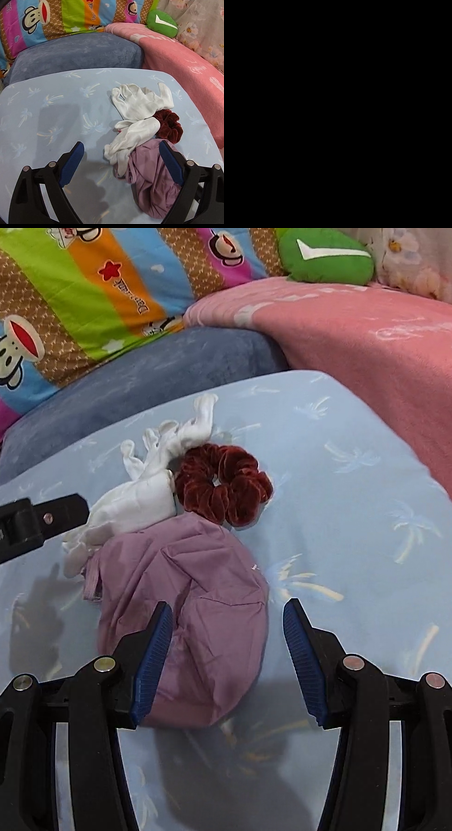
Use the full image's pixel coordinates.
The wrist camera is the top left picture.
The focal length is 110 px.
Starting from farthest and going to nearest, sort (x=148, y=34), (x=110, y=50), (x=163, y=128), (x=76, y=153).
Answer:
(x=148, y=34) > (x=110, y=50) > (x=163, y=128) > (x=76, y=153)

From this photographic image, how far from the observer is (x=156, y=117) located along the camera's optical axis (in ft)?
0.61

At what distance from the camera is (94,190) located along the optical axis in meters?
0.12

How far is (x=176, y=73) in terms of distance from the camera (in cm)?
39.2

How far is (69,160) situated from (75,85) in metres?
0.20

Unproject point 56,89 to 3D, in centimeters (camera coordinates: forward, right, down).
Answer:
(23.4, -13.7, -5.5)

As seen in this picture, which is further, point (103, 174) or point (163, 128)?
point (163, 128)

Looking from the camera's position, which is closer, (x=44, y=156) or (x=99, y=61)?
(x=44, y=156)

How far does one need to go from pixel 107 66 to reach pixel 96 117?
0.35 metres

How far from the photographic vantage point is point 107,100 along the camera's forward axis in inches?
8.89

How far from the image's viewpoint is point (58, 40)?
49.1 centimetres

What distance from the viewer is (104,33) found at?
63.7 centimetres

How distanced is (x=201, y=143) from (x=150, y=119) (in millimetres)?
166

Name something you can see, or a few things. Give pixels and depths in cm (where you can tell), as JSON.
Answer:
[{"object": "floral sheet", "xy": [222, 34]}, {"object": "pink blanket", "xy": [197, 76], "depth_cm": 31.5}, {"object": "small green pillow", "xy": [162, 23]}, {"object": "grey-blue cushion", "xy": [78, 53], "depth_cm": 38.4}]

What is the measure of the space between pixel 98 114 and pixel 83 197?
0.492 ft

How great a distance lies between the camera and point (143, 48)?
1.660ft

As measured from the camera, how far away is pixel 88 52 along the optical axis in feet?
1.32

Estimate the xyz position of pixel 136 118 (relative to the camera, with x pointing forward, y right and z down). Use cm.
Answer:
(18.4, 4.4, 1.1)
